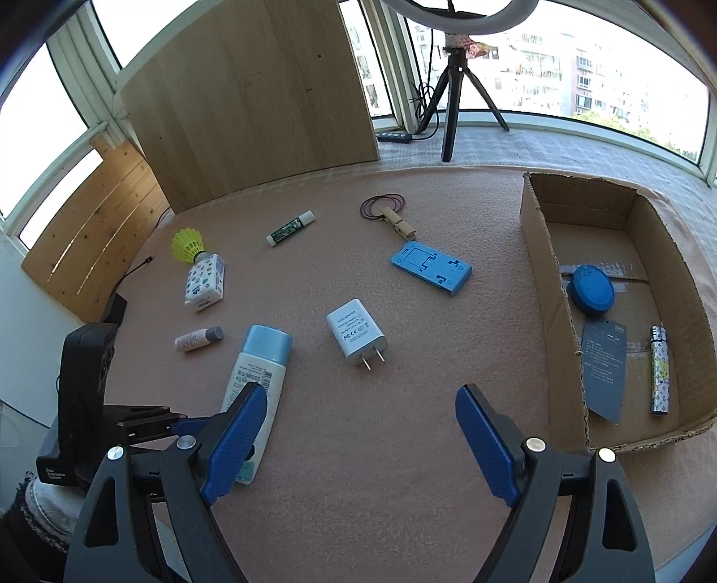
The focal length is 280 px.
Looking at this photo, what's the depth of the point at [304, 478]?
Answer: 19.0 cm.
How far is the point at [309, 332] to the point at [295, 163]?
Answer: 35.0 cm.
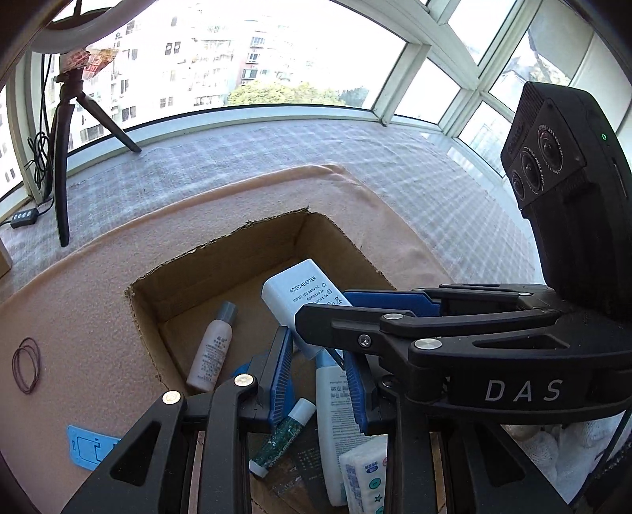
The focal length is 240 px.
Looking at this photo, what's the depth of the point at [317, 414]?
Answer: 15.5 cm.
How far is the point at [428, 102] to the point at [317, 414]?
Answer: 121.2 cm.
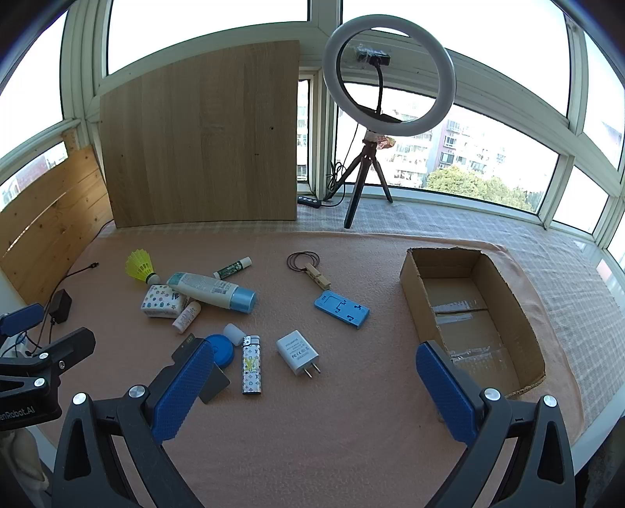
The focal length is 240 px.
Looking at this photo, what's the depth of the point at [269, 387]?
Answer: 26.5 cm.
How far is the point at [507, 206] to the point at [171, 278]?
Answer: 100.1 cm.
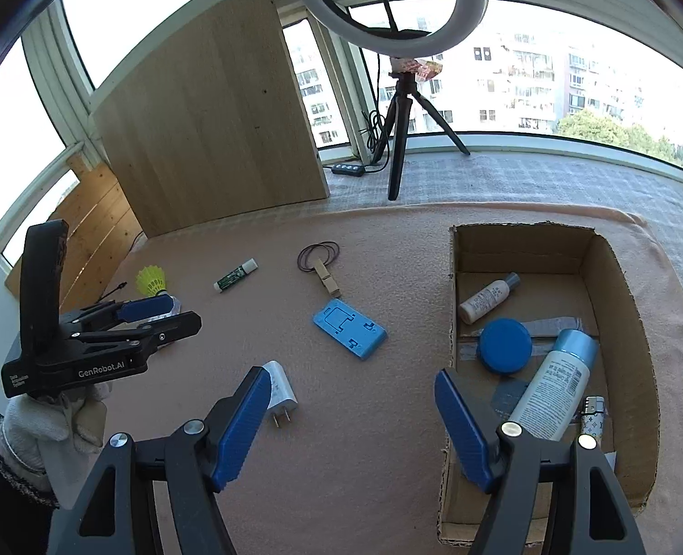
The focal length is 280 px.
Looking at this photo, what's the depth of the point at [315, 259]?
Answer: 36.8 cm.
How far is the point at [290, 322] to the point at [457, 491]?
Answer: 24.2 cm.
